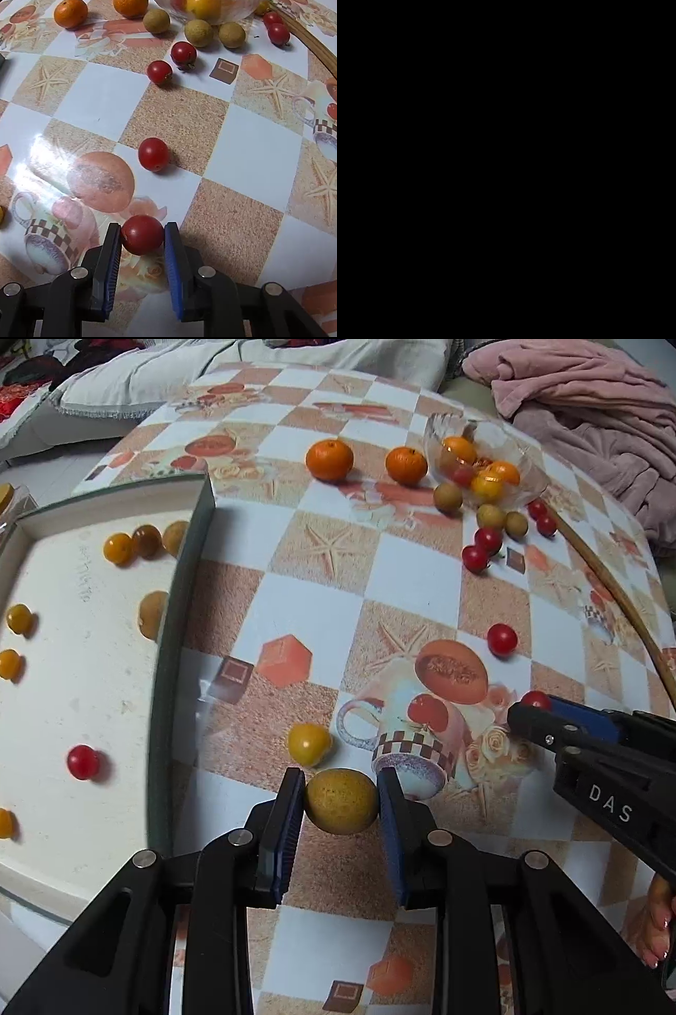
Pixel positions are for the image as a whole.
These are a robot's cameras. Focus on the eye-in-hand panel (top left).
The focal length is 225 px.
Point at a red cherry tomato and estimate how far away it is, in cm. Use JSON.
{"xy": [142, 234], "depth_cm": 11.2}
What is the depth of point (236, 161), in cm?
14.9
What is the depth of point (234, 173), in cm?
14.7
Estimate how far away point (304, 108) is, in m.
0.148
